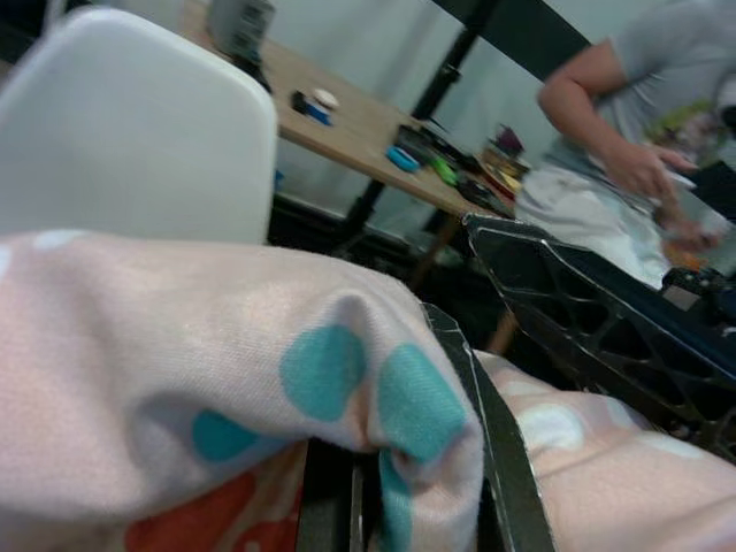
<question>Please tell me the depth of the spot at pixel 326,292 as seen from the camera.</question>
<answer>2.4 in</answer>
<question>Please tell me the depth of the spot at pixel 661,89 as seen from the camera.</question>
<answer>39.1 in</answer>
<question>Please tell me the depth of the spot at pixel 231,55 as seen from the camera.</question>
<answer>34.2 in</answer>
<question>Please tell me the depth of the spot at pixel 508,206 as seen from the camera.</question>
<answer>48.9 in</answer>
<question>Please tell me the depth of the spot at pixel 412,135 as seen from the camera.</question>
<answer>43.0 in</answer>
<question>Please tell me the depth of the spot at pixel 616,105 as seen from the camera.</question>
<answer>41.0 in</answer>
